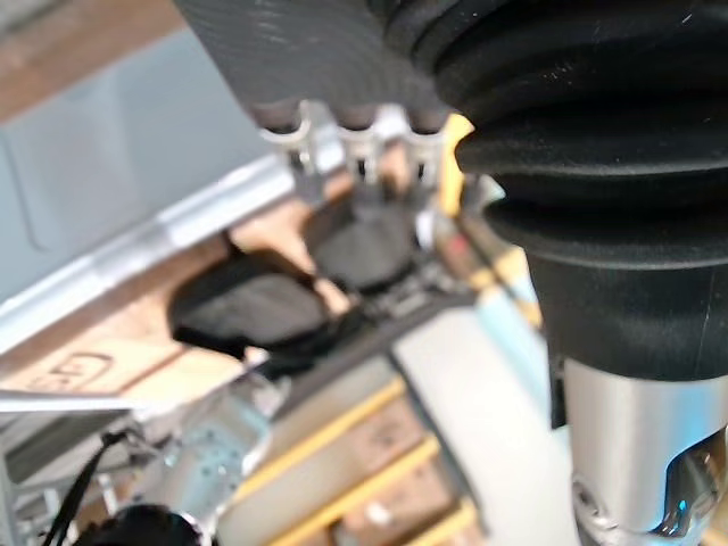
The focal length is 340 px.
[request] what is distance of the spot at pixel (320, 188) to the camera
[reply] 0.161m
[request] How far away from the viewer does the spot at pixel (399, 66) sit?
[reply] 0.078m
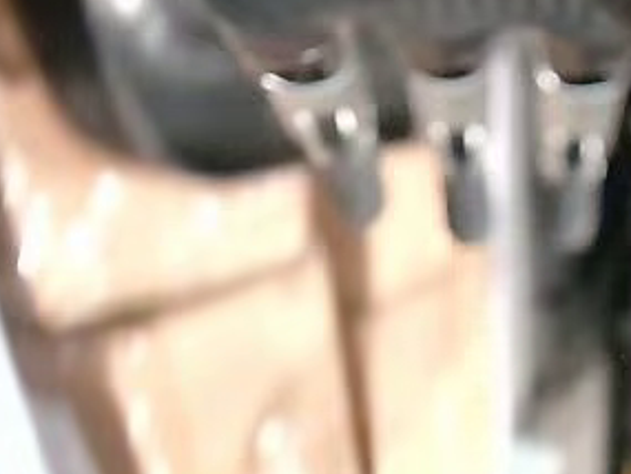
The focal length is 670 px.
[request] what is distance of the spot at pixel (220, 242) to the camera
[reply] 0.346m
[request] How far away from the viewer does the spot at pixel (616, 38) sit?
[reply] 0.099m
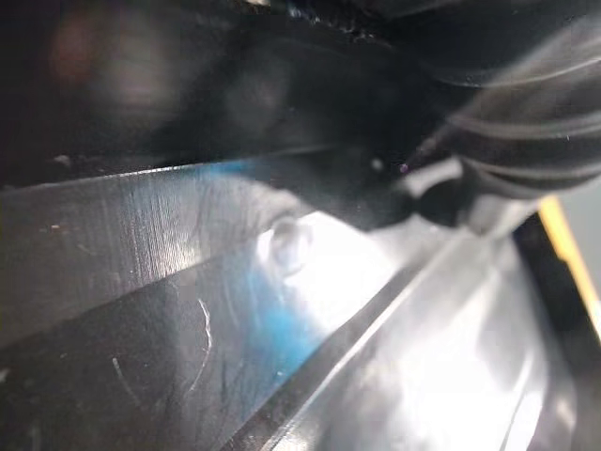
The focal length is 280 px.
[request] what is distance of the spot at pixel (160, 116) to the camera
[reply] 0.062m
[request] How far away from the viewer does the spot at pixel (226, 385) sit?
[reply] 0.072m
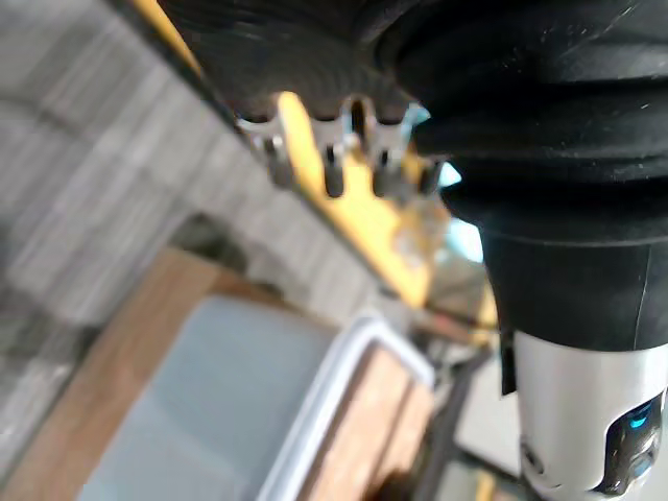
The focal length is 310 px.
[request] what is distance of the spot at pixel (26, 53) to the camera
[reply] 0.420m
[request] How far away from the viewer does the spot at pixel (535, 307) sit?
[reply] 0.067m
